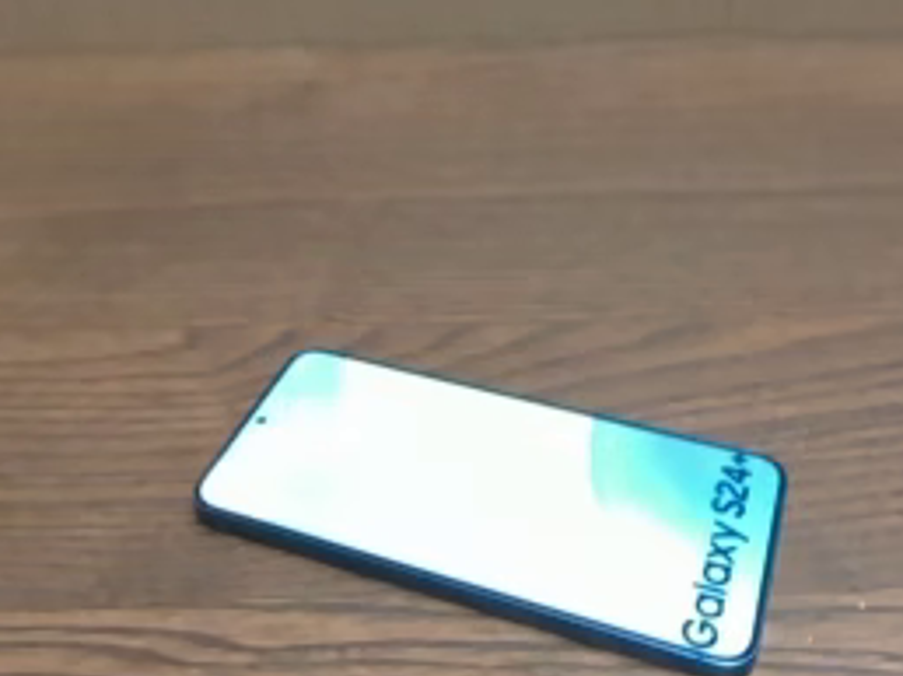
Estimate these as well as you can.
Prompt: What's your best estimate of how long the phone is?
Response: 6.2 in or so.

